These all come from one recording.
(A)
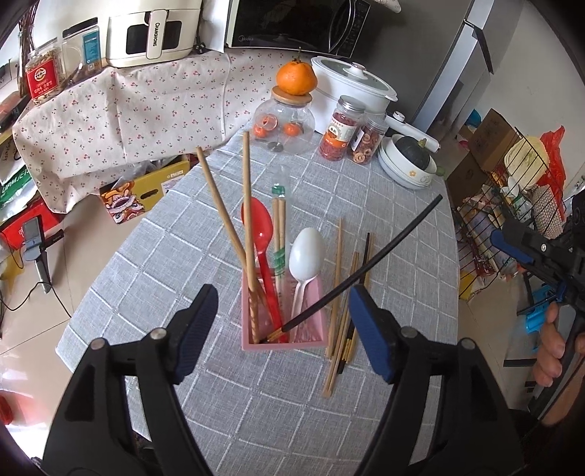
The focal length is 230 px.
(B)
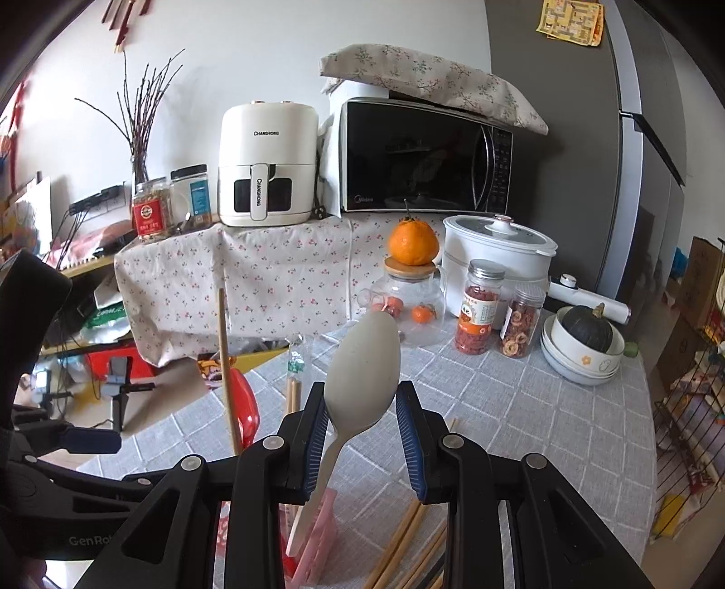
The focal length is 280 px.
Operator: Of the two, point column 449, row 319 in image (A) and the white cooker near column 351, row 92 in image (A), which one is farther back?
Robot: the white cooker near column 351, row 92 in image (A)
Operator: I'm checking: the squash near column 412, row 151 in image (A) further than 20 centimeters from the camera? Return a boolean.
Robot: true
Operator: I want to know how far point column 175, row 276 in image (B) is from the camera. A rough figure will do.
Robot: 53 centimeters
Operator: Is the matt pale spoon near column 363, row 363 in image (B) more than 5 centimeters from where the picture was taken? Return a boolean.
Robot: true
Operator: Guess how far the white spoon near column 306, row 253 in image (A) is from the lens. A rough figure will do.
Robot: 19 centimeters
